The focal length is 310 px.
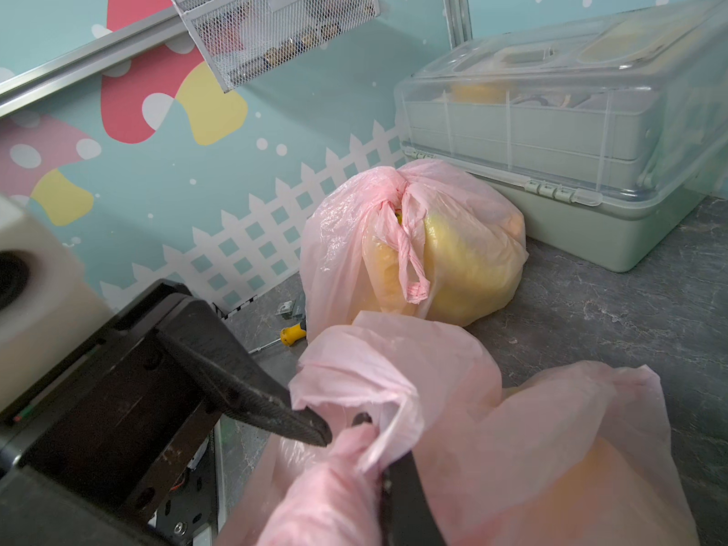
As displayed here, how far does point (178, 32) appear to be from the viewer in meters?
0.438

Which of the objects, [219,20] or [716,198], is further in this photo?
[716,198]

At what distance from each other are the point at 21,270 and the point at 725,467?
421mm

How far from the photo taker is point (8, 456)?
3.67 inches

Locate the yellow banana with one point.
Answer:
(604, 477)

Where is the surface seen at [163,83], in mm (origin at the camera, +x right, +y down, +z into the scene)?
(-312, -275, 477)

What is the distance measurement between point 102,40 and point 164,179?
0.187 meters

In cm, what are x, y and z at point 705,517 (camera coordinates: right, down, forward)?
(24.8, 16.5, 21.9)

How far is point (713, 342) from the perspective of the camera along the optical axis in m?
0.286

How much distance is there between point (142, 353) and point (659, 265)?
501 mm

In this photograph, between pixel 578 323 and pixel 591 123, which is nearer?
pixel 591 123

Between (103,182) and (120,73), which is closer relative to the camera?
(120,73)

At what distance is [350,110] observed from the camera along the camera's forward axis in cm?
62.2

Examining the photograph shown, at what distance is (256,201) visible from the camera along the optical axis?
0.618 metres

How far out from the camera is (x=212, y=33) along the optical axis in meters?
0.364

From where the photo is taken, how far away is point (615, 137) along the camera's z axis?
0.914 ft

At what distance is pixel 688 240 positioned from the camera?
0.364 m

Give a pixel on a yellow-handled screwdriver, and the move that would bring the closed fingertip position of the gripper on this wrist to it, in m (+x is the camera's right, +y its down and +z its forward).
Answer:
[291, 335], offset (-0.117, 0.043, 0.396)

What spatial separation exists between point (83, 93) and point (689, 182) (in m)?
0.790
